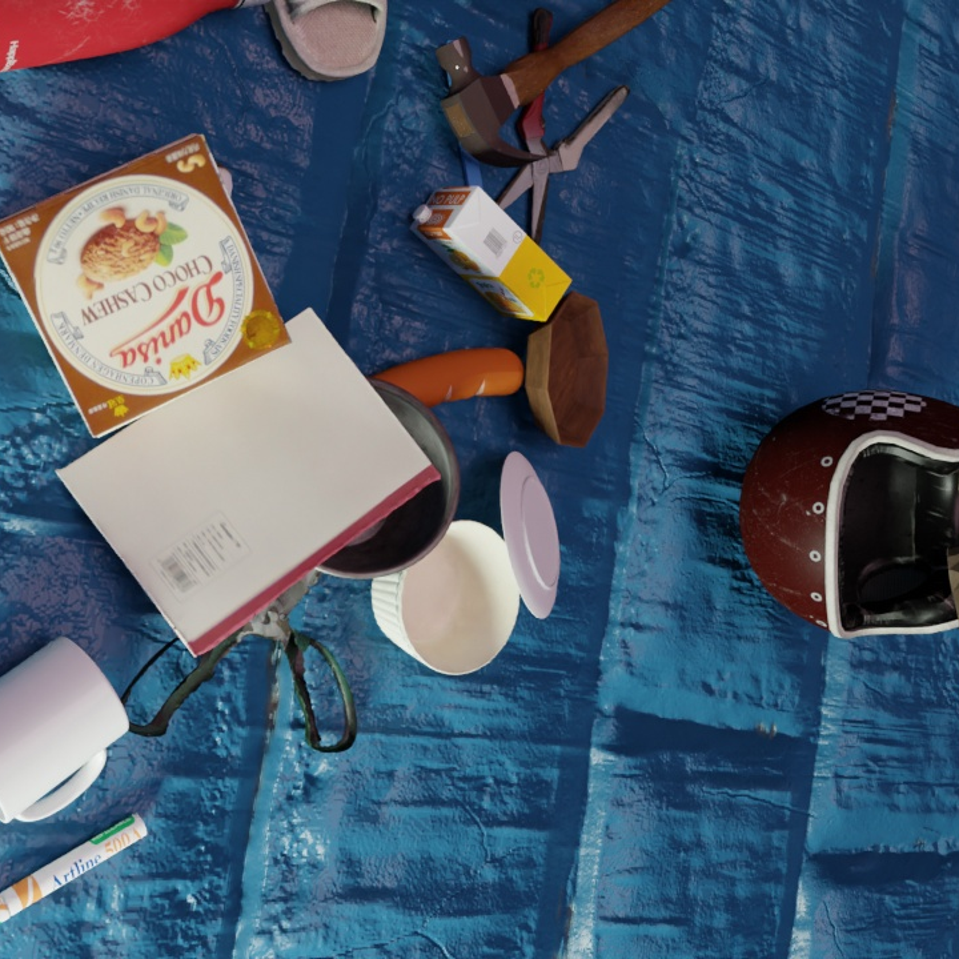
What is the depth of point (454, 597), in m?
0.90
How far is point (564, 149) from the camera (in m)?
1.01
